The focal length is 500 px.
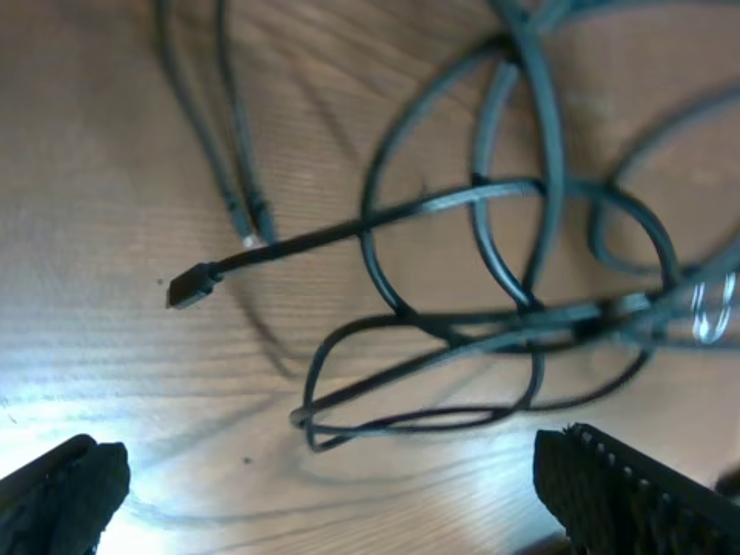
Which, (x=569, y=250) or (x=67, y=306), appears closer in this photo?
(x=67, y=306)

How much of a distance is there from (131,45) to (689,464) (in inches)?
32.13

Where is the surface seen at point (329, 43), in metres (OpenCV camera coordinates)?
(-0.024, -0.137, 0.291)

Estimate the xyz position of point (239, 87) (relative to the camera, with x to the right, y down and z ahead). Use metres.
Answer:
(-0.069, -0.100, 0.259)

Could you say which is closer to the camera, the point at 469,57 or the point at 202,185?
the point at 202,185

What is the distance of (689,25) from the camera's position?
59.2cm

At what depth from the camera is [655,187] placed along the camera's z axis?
0.58 m

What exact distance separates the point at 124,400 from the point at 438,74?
28.5 centimetres

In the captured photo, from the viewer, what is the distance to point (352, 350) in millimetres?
322

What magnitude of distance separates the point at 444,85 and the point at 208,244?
0.20m

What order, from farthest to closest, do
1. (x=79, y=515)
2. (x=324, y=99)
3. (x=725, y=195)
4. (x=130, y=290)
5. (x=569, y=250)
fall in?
(x=725, y=195) > (x=569, y=250) > (x=324, y=99) > (x=130, y=290) > (x=79, y=515)

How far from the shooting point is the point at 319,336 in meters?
0.30

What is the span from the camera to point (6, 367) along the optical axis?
0.661 ft

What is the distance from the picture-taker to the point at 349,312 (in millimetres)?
318

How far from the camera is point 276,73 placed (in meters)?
0.27

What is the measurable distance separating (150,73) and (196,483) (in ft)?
0.69

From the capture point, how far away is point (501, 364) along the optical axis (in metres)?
0.42

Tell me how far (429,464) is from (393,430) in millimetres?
51

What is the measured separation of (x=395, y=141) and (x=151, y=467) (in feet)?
0.79

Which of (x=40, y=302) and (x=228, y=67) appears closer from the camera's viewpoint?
(x=40, y=302)

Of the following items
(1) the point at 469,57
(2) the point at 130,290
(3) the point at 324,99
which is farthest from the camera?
(1) the point at 469,57

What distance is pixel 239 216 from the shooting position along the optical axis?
265 millimetres

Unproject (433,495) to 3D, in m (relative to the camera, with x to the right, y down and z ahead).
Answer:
(0.048, 0.166, 0.385)
